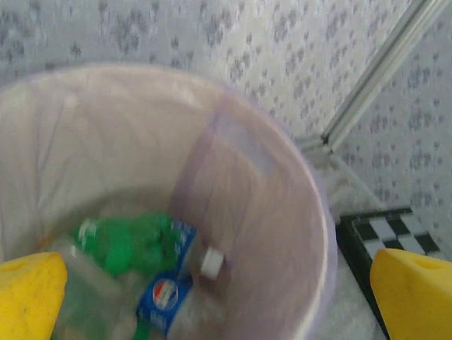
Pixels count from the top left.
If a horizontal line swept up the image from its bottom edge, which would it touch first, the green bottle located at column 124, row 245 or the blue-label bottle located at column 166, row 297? The blue-label bottle.
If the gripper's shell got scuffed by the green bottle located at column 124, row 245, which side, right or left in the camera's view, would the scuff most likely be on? Left.
